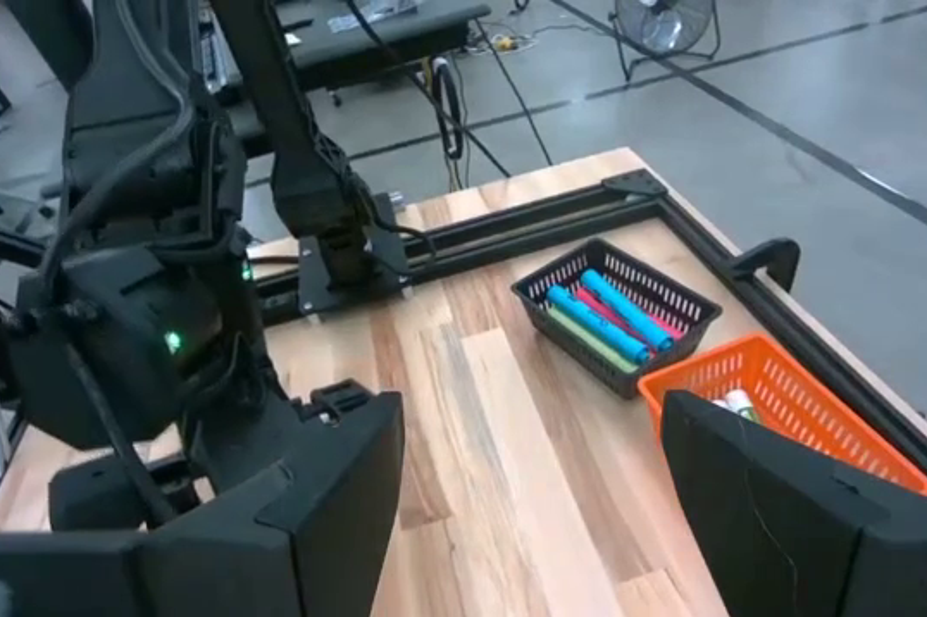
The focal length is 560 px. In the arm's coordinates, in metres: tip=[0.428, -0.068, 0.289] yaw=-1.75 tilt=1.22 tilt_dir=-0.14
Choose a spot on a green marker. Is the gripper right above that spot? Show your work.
Green marker: pixel (598, 345)
Going straight down, the gripper lands: below the image
Offset right in the image ≈ 0.064 m
Offset up in the image ≈ 0.284 m
Image right, in the arm's axes = (cos(yaw), sin(yaw)) = (cos(-1.75), sin(-1.75)) = (-0.178, -0.984)
Image up, in the arm's axes = (-sin(yaw), cos(yaw)) = (0.984, -0.178)
Move = offset right × image right + offset up × image up = 0.064 × (-0.178, -0.984) + 0.284 × (0.984, -0.178) = (0.268, -0.114) m
Goal = tip + move = (0.428, -0.068) + (0.268, -0.114) = (0.696, -0.182) m
Distance to move = √(0.268² + (-0.114)²) = 0.291 m
Lined up (within 0.02 m)? 0.291 ≥ 0.02, so no
